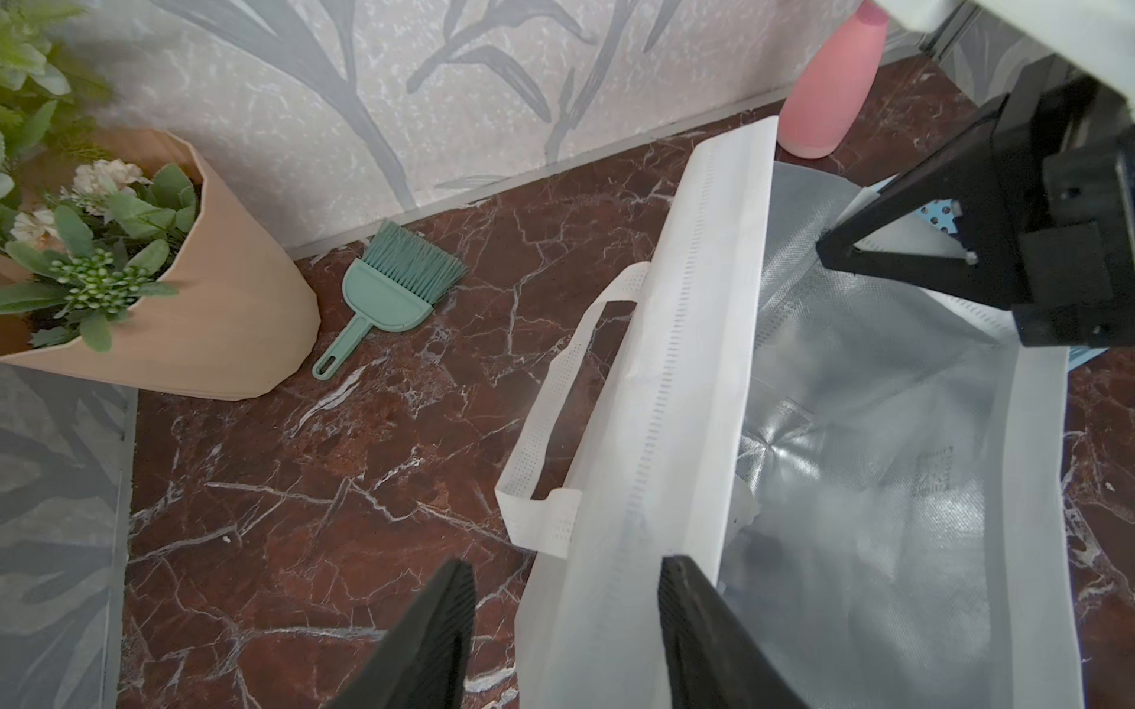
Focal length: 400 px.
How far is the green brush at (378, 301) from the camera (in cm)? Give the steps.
Physical size ≈ 19.3 cm
Edges: (315, 376), (428, 243)
Size in pixels = √((428 - 315)² + (376 - 243)²) = 175 px
Depth = focal length × physical size / size in pixels = 400 × 19.3 / 175 = 44.1 cm
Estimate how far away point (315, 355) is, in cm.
45.5
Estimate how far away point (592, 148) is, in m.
0.56
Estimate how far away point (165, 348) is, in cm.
30.7
